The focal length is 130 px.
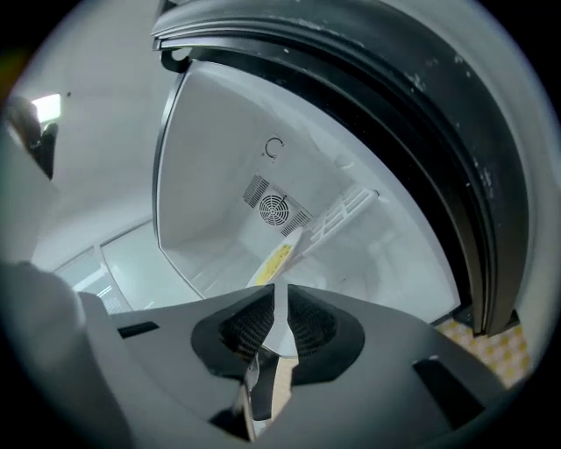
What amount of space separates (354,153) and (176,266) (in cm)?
38.3

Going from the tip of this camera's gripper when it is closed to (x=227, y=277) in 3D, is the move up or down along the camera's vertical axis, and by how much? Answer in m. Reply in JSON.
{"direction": "down", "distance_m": 0.093}

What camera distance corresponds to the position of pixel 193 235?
337mm

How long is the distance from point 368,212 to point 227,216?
39.7 cm

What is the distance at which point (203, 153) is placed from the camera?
19.2 centimetres

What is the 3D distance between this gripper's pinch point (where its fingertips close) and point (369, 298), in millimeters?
214

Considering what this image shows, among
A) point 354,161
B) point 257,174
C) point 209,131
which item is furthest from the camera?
point 257,174

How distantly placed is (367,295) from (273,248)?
0.894 feet

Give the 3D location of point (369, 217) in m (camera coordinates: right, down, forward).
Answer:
(0.199, -0.013, 0.261)

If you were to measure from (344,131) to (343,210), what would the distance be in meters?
0.103

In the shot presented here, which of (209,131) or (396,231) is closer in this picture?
(209,131)

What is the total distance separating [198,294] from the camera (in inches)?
10.37

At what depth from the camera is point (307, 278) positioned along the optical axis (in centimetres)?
38.7

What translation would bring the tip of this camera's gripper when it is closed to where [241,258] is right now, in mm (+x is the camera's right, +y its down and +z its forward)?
(-110, 56, 282)

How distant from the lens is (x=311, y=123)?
7.6cm

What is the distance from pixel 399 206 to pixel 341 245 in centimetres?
25.2

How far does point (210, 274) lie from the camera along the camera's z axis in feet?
0.998

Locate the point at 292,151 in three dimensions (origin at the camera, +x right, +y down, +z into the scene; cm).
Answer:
(2.8, -15.8, 27.1)

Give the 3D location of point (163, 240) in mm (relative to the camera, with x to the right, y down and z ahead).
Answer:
(-272, 42, 251)

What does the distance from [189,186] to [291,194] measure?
21.9 cm

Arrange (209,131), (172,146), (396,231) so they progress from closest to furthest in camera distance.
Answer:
(172,146), (209,131), (396,231)

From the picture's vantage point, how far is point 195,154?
0.590 ft

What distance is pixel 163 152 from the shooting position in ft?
0.437

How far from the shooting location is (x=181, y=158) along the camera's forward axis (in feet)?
0.536

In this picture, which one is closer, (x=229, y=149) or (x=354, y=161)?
(x=354, y=161)

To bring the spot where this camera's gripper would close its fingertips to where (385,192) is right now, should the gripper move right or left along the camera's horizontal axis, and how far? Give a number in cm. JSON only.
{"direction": "right", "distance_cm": 8.4}
